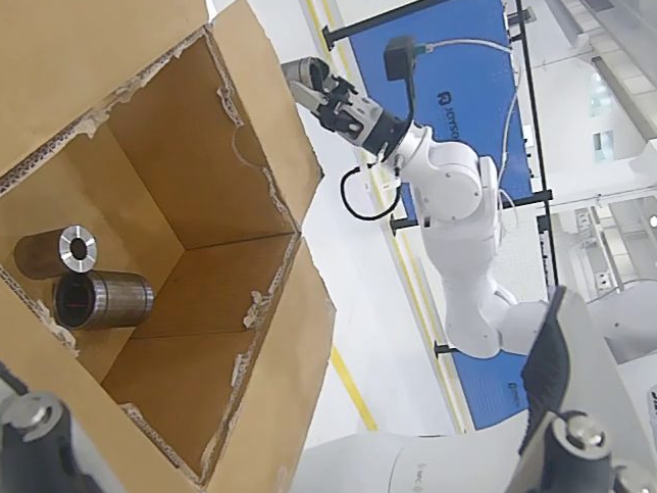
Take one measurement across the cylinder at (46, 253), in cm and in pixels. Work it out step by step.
True span ≈ 6.4 cm
Edge pixels: (15, 258), (96, 246)
Span in the image = √((96 − 15)² + (258 − 246)²) = 82 px
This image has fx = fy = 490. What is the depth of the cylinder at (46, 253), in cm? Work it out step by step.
Depth = focal length × true span / span in the image = 490 × 6.4 / 82 = 38.2 cm
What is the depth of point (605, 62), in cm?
643.9
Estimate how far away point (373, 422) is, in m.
2.807
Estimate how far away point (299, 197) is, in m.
0.555
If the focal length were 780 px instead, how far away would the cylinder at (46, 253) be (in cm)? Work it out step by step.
Depth = focal length × true span / span in the image = 780 × 6.4 / 82 = 60.9 cm
